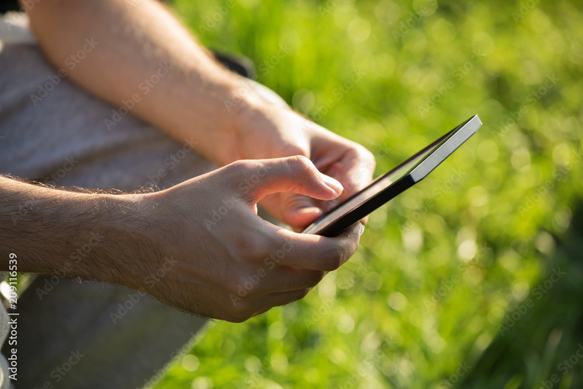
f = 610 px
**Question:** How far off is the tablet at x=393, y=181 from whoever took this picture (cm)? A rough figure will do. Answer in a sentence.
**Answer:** The distance from the camera to the tablet at x=393, y=181 is 42 centimeters.

